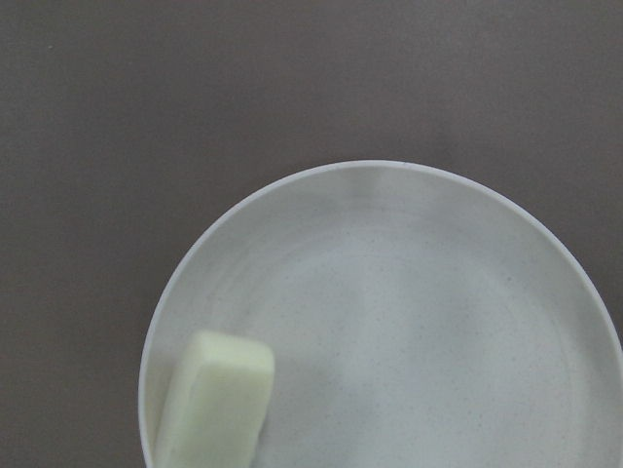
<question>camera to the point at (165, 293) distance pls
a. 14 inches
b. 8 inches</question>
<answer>b</answer>
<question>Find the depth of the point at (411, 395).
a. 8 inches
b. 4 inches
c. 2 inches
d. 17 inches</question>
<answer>a</answer>
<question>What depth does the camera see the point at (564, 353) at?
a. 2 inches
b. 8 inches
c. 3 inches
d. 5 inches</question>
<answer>b</answer>
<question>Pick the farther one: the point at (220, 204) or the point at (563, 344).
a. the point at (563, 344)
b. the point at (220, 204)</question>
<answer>b</answer>
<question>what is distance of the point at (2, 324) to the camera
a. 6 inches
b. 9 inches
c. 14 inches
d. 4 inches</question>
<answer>b</answer>
